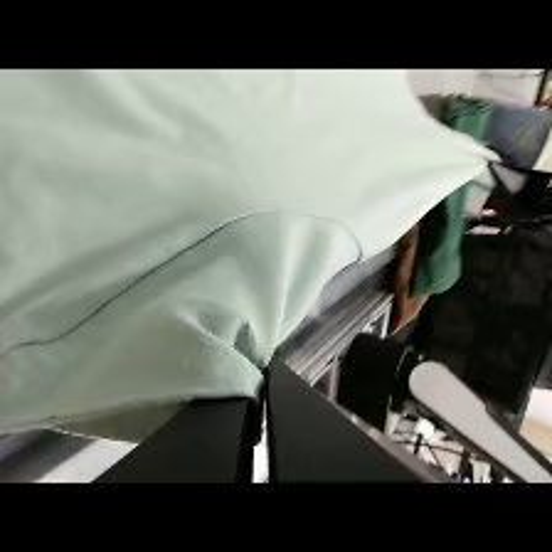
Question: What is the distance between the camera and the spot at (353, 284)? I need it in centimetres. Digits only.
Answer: 79.9

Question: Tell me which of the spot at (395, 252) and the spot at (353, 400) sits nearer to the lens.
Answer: spot at (353, 400)

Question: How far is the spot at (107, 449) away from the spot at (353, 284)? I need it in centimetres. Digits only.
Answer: 48.3

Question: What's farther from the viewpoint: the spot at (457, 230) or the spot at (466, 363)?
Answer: spot at (466, 363)

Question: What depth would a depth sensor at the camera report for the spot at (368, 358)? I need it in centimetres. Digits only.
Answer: 77.1

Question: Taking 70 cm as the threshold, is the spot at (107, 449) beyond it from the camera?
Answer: No

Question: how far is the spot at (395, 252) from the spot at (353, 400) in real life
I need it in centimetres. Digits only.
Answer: 28.0

